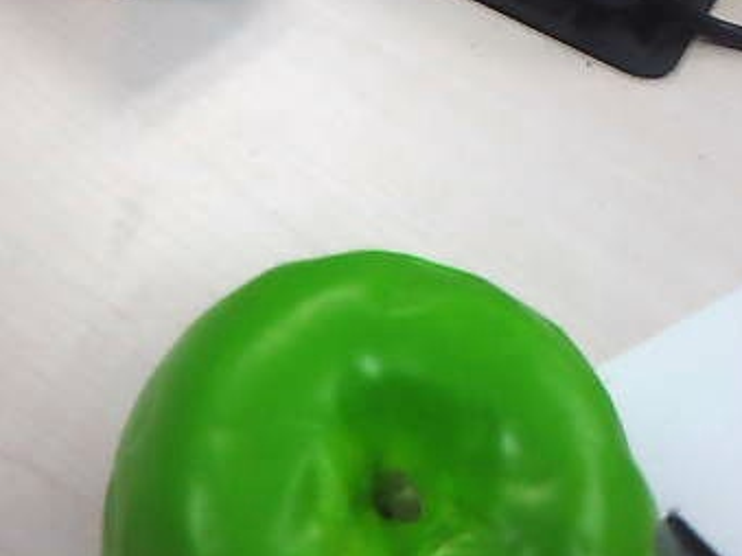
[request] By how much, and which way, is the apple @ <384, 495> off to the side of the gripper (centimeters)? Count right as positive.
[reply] 1.1
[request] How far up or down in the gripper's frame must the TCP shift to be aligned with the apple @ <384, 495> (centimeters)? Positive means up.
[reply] -2.1
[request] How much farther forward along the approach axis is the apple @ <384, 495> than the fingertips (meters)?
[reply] 0.021
